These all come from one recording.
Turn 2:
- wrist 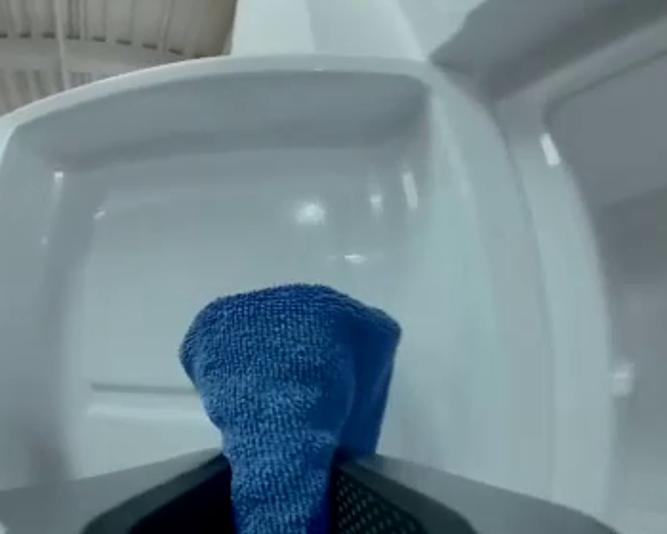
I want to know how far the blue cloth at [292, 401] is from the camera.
3 inches.

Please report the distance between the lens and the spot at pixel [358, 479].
3 inches.

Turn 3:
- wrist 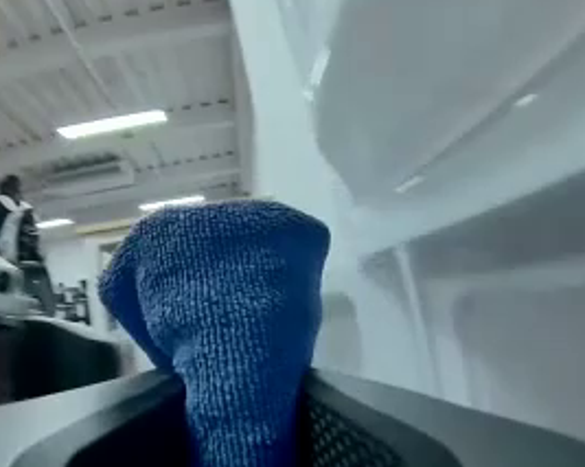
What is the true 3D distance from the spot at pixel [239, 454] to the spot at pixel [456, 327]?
6 inches.

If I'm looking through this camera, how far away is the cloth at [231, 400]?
3 inches.

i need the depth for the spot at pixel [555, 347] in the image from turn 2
4 inches.

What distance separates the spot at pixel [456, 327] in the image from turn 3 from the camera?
7 inches.

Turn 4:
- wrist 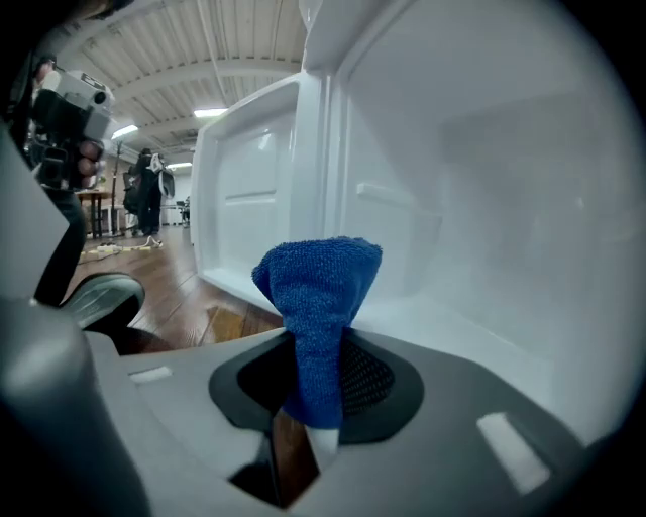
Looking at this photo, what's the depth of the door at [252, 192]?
9 inches.

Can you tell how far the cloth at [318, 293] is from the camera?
3 inches.

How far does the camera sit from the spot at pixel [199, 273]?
12 inches.

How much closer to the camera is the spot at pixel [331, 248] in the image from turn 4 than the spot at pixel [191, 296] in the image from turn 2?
3 inches.

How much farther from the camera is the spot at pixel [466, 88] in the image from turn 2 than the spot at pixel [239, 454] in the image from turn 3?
3 inches.

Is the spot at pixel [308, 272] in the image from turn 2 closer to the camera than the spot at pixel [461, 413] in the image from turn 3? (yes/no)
No.

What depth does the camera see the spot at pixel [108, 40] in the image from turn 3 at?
90 inches.

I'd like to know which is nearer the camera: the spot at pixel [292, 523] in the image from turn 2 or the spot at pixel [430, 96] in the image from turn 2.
The spot at pixel [292, 523] in the image from turn 2.

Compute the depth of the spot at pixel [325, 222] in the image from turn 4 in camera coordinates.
6 inches.

